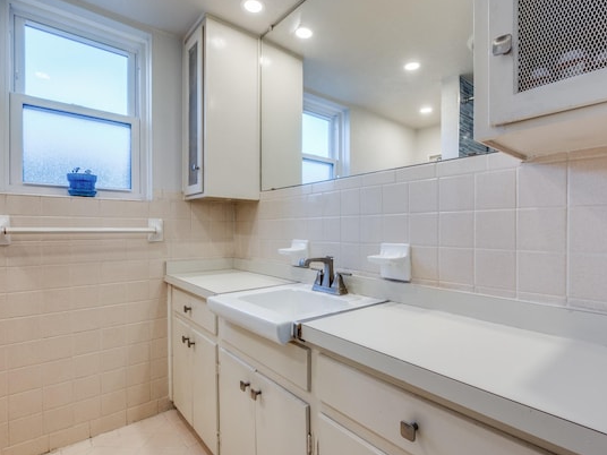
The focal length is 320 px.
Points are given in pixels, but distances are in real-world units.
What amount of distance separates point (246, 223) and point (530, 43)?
5.87 feet

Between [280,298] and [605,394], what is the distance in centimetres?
114

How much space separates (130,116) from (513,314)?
221 centimetres

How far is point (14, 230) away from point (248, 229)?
3.70 ft

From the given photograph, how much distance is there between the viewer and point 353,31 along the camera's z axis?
155cm

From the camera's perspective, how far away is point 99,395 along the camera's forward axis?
1833mm

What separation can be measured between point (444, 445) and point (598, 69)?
2.39 feet

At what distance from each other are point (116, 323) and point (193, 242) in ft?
2.01

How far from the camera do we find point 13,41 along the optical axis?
170 cm

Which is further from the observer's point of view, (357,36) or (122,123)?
(122,123)

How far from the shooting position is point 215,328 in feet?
4.66

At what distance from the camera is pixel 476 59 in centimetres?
70

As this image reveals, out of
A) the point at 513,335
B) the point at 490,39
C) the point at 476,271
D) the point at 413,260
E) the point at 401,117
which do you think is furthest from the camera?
the point at 401,117

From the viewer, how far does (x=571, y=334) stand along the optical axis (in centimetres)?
77

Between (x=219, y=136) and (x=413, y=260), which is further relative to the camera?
(x=219, y=136)

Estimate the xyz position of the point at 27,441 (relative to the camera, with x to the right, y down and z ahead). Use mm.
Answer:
(-1338, 1048, 1642)

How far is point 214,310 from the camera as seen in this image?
124 cm

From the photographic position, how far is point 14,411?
1622mm

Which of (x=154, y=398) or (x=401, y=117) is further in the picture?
(x=154, y=398)

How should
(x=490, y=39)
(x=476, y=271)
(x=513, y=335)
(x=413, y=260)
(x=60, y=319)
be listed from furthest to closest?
(x=60, y=319)
(x=413, y=260)
(x=476, y=271)
(x=513, y=335)
(x=490, y=39)

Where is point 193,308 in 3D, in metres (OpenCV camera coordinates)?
(-0.56, 0.41, 1.66)

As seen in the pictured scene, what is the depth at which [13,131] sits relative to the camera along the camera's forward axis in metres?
1.67

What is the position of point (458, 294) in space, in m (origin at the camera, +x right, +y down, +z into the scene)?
(0.50, 0.22, 1.00)
